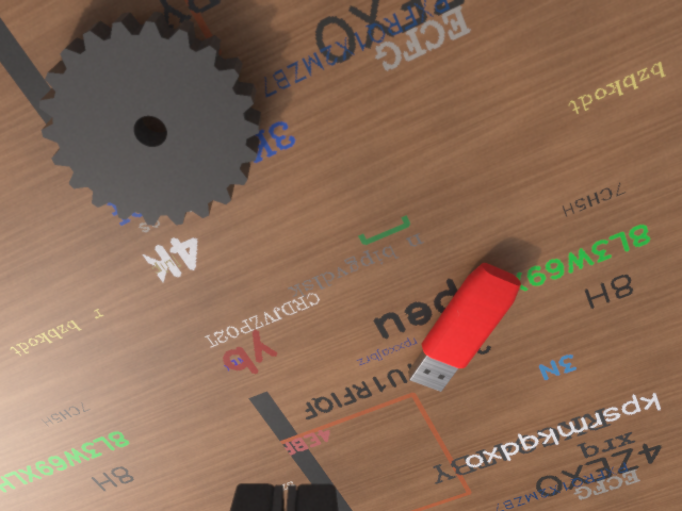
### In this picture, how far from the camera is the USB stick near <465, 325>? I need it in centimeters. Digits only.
21.8

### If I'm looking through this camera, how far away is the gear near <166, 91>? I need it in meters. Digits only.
0.175

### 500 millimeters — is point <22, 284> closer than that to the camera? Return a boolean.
True

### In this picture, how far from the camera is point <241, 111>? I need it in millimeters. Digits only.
178

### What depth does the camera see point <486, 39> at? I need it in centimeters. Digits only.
18.1

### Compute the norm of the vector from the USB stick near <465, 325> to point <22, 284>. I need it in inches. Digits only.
5.3

